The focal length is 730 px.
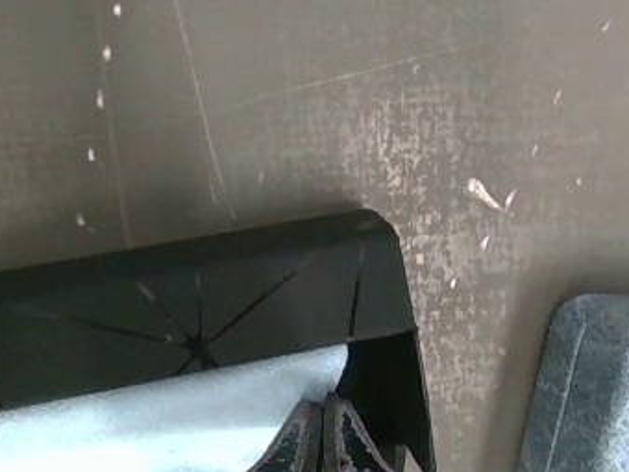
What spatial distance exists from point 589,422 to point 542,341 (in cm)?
2.9

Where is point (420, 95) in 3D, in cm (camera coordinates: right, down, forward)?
(2.2, -2.9, 15.6)

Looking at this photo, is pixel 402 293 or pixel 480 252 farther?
pixel 480 252

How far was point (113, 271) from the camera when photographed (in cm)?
13.2

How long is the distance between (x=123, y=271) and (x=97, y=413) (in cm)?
3.1

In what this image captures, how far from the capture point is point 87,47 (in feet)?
0.48

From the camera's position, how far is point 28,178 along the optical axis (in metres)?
0.15

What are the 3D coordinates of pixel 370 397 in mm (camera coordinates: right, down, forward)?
(12, 35, 155)

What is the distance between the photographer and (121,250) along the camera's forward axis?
153 mm

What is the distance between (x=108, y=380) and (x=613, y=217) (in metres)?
0.12

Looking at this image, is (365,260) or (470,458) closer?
(365,260)

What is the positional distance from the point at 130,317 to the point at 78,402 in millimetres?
26

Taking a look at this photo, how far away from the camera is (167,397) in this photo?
14.2 centimetres

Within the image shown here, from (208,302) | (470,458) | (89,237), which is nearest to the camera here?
(208,302)

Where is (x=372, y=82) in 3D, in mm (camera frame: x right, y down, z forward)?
(12, -31, 154)

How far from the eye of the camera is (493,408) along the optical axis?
0.17 m

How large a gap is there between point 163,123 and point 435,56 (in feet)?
0.19

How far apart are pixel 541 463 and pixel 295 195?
0.08 m

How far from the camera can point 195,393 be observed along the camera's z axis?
143 mm

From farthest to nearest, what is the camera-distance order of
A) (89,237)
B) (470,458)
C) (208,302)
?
(470,458) > (89,237) > (208,302)

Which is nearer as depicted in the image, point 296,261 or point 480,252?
point 296,261

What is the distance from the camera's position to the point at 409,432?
151mm

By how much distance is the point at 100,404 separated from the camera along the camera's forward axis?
0.14 meters
